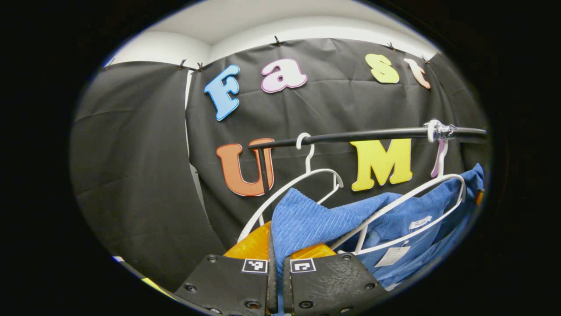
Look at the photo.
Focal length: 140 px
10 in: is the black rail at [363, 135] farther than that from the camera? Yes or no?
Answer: no
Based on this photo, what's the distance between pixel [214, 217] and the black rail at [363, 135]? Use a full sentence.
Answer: The distance from pixel [214, 217] to the black rail at [363, 135] is 32.0 in.
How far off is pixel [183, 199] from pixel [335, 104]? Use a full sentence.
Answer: The Euclidean distance from pixel [335, 104] to pixel [183, 199] measures 32.7 in.
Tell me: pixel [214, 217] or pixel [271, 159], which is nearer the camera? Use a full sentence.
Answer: Of the two, pixel [214, 217] and pixel [271, 159], the one nearest the camera is pixel [271, 159].
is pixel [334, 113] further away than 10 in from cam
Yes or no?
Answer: yes
